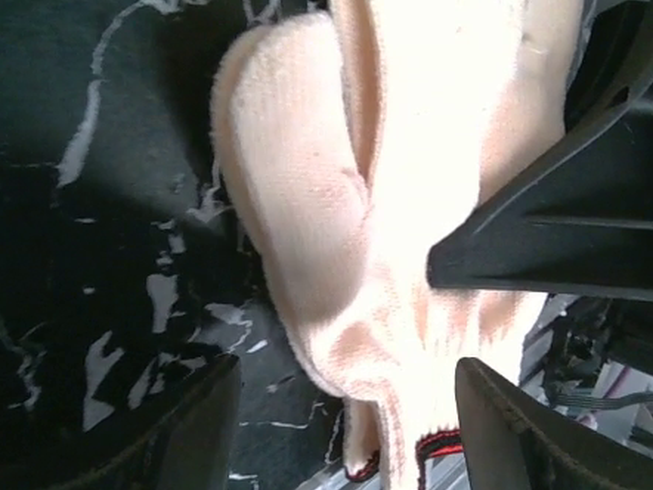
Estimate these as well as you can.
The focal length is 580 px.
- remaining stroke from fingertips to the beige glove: 0.043 m
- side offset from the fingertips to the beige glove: right by 0.005 m
